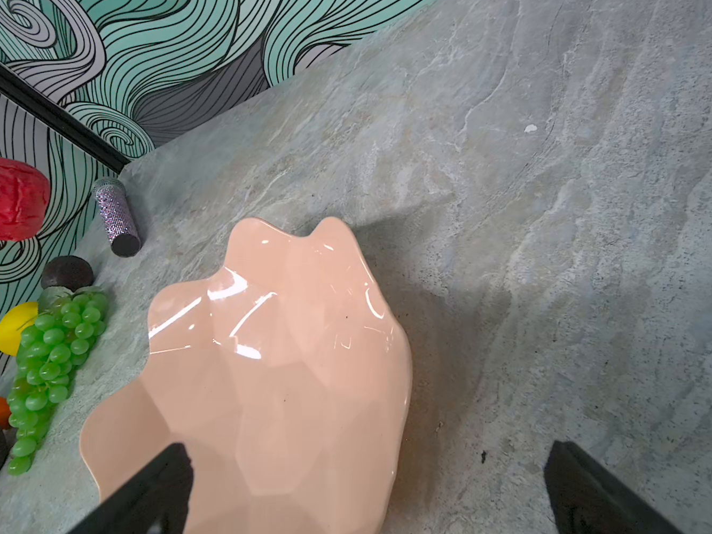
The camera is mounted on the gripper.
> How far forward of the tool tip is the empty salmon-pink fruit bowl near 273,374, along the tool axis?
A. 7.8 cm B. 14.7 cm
B
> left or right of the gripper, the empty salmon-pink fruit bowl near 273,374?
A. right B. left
B
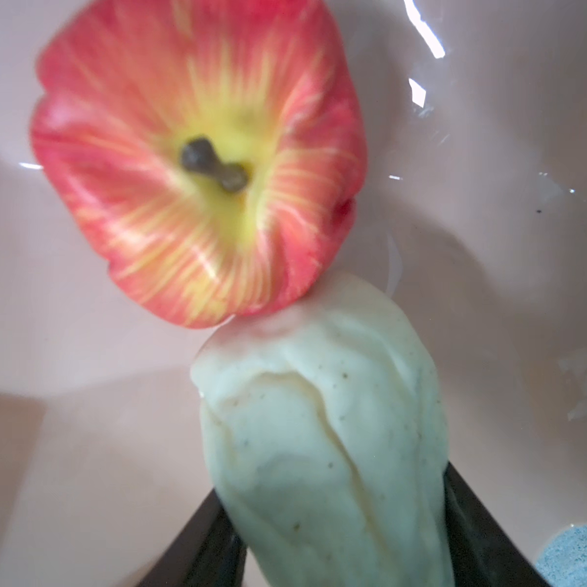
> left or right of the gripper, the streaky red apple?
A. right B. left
B
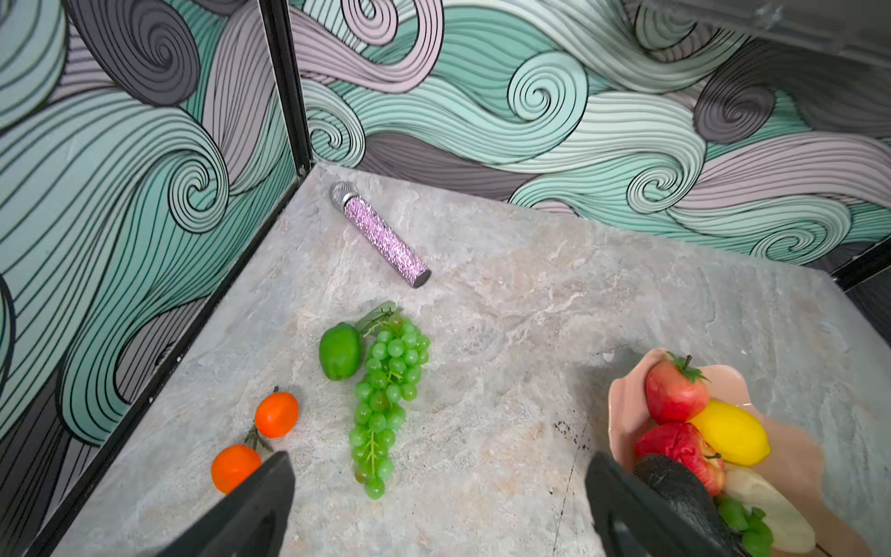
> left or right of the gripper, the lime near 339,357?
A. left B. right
A
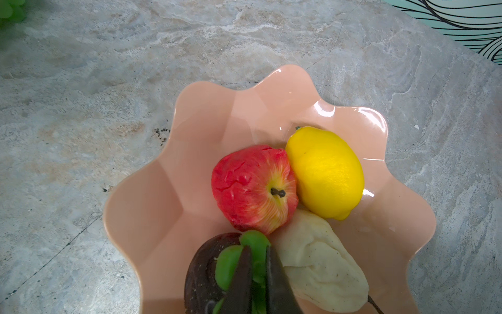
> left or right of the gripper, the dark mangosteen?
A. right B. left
B
